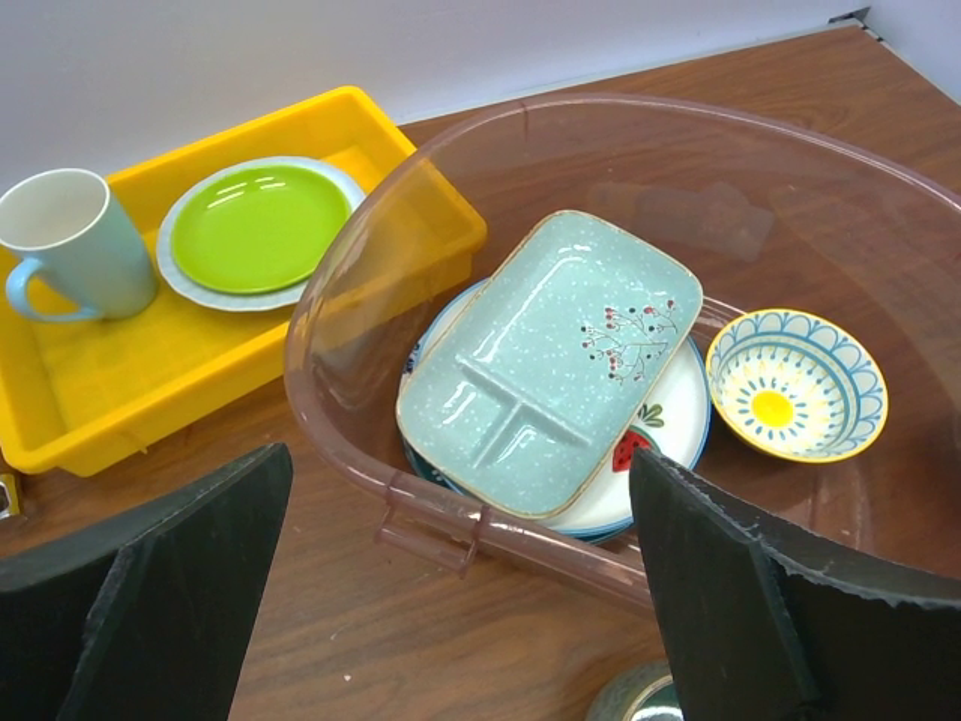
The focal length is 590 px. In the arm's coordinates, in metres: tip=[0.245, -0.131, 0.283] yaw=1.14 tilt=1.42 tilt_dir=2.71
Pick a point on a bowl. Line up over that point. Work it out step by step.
Bowl: pixel (799, 389)
Spot straight below the gripper: (481, 632)
Gap right in the picture ≈ 0.246 m
Gap up in the picture ≈ 0.167 m
Picture right, in the arm's axes = (cos(yaw), sin(yaw)) = (cos(1.14), sin(1.14)) = (0.418, 0.909)
Picture up, in the arm's axes = (-sin(yaw), cos(yaw)) = (-0.909, 0.418)
Move = gap right × picture right + gap up × picture up = 0.246 × (0.418, 0.909) + 0.167 × (-0.909, 0.418) = (-0.049, 0.293) m
New position = tip + move = (0.245, -0.131) + (-0.049, 0.293) = (0.196, 0.162) m
Length of the move = √((-0.049)² + 0.293²) = 0.297 m
Lined up to begin with (within 0.02 m)? 0.297 ≥ 0.02, so no
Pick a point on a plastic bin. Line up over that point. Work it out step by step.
Plastic bin: pixel (786, 217)
Spot straight below the gripper: (481, 632)
Gap right in the picture ≈ 0.227 m
Gap up in the picture ≈ 0.264 m
Picture right, in the arm's axes = (cos(yaw), sin(yaw)) = (cos(1.14), sin(1.14)) = (0.418, 0.909)
Picture up, in the arm's axes = (-sin(yaw), cos(yaw)) = (-0.909, 0.418)
Move = gap right × picture right + gap up × picture up = 0.227 × (0.418, 0.909) + 0.264 × (-0.909, 0.418) = (-0.145, 0.317) m
New position = tip + move = (0.245, -0.131) + (-0.145, 0.317) = (0.100, 0.186) m
Length of the move = √((-0.145)² + 0.317²) = 0.349 m
Lined up to begin with (within 0.02 m)? 0.349 ≥ 0.02, so no
